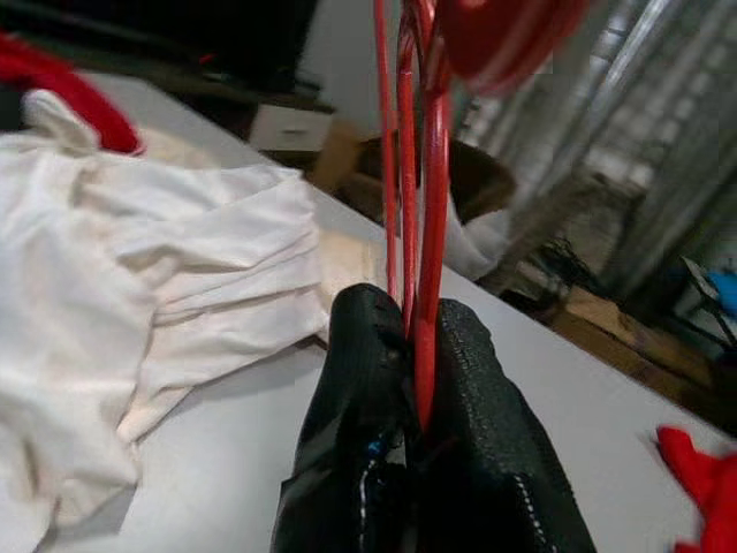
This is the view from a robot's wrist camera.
How much is the distance from pixel (63, 506) to pixel (65, 381)?
A: 0.104 m
B: 0.064 m
B
Find the distance between pixel (28, 258) and the camera.
A: 1.017 m
B: 0.252 m
C: 0.506 m
B
Looking at this photo, what's the depth of pixel (210, 338)?
A: 0.348 m
B: 0.225 m
A
Distance between pixel (230, 389) and pixel (241, 209) please
A: 0.051 m
B: 0.142 m
C: 0.085 m
D: 0.237 m
B
Give me the depth of pixel (241, 209).
A: 0.096 m
B: 0.377 m
C: 0.745 m
D: 0.190 m
B
